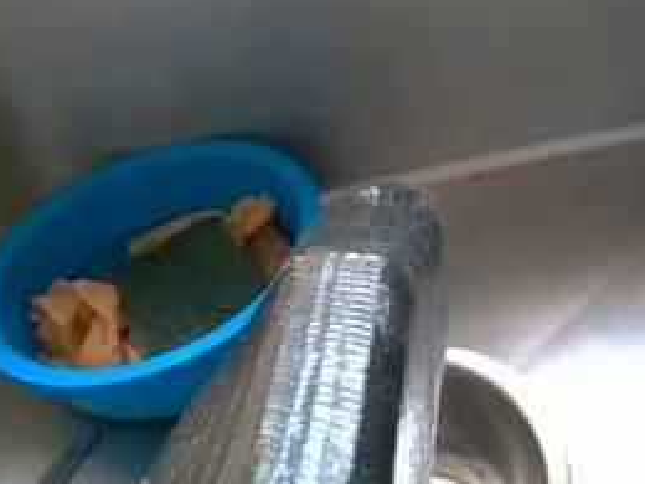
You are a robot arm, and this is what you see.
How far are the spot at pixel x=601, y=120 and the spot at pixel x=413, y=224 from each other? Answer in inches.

About 18.1 in.

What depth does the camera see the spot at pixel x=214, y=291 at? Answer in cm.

About 48.8 cm.

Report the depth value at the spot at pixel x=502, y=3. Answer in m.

About 0.480 m.

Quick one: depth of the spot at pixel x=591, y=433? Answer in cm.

About 39.2 cm.

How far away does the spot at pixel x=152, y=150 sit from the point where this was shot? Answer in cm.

About 53.5 cm.

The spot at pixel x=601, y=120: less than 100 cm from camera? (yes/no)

Yes.

